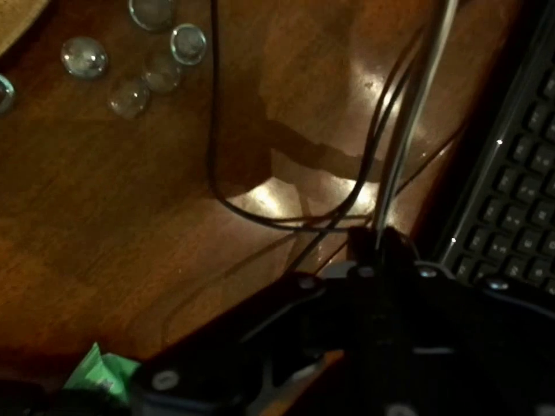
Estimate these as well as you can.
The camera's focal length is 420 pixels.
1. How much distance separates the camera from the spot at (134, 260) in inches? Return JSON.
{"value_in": 9.5}
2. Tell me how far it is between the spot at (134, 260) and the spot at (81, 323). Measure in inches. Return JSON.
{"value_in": 1.9}
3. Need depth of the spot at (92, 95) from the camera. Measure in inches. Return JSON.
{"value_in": 8.5}
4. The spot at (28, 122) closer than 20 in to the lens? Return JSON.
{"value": true}
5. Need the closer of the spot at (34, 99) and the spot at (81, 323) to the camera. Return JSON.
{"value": "spot at (34, 99)"}
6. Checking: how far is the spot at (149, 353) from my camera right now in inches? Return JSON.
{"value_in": 10.1}
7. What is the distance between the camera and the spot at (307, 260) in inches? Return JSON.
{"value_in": 10.1}
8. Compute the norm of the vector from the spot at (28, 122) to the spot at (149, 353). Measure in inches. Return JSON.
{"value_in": 5.7}
